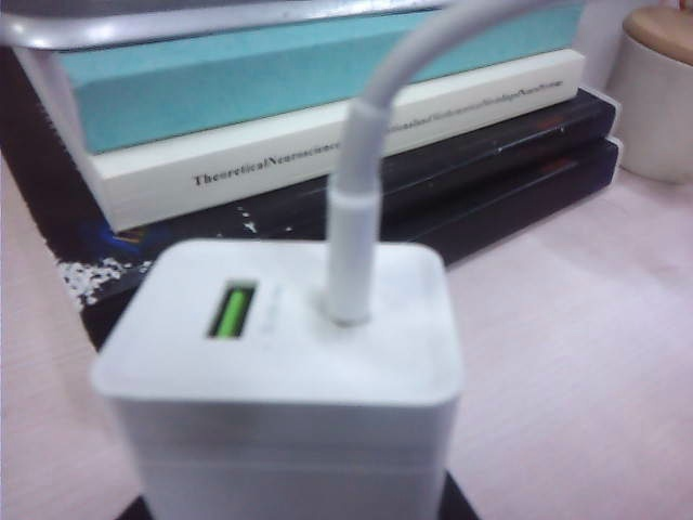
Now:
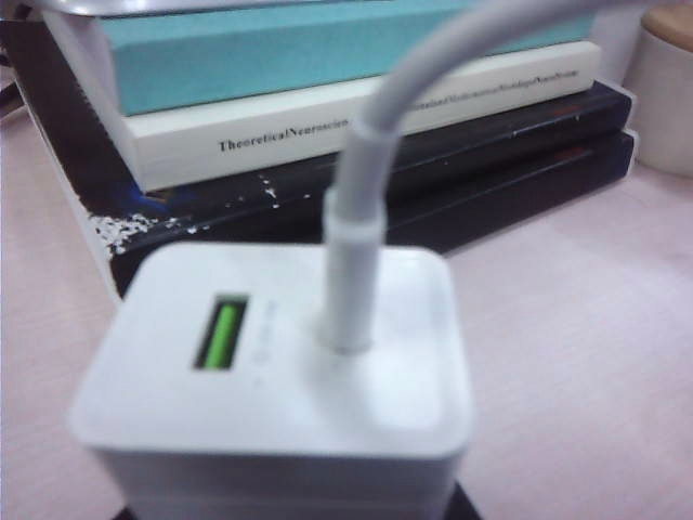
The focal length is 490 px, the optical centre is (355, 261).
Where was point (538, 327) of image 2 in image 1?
[527, 350]
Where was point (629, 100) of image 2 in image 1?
[613, 108]
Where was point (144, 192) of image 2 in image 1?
[116, 232]
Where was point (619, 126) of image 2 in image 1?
[603, 134]
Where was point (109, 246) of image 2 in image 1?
[80, 297]
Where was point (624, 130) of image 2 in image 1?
[608, 139]
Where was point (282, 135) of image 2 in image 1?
[260, 165]
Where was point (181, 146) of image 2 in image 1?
[154, 182]
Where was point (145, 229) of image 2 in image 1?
[117, 275]
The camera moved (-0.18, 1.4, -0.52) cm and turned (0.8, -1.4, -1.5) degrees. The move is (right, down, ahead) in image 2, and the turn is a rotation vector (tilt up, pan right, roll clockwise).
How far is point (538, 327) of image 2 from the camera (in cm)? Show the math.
Match in image 1: (527, 350)
Lens distortion: small
With the camera's turn undone = (527, 350) rotated by (-0.8, 1.4, 1.5) degrees = (539, 363)
Disparity in y = 363 - 327 = 36 px
Pixels from centre = 363 - 261 = 102 px
Depth = (focal length * move down - pixels from centre * move ahead) / disparity = (490 * 1.4 - 102 * (-0.52)) / 36 = (686 - (-53.04)) / 36 = 739.04 / 36 = 20.5 cm
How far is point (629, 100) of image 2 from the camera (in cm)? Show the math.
Match in image 1: (613, 108)
Lens distortion: small
With the camera's turn undone = (613, 108) rotated by (-0.8, 1.4, 1.5) degrees = (631, 120)
Disparity in y = 120 - 100 = 20 px
Pixels from centre = 120 - 261 = -141 px
Depth = (focal length * move down - pixels from centre * move ahead) / disparity = (490 * 1.4 - (-141) * (-0.52)) / 20 = (686 - 73.32) / 20 = 612.68 / 20 = 30.6 cm
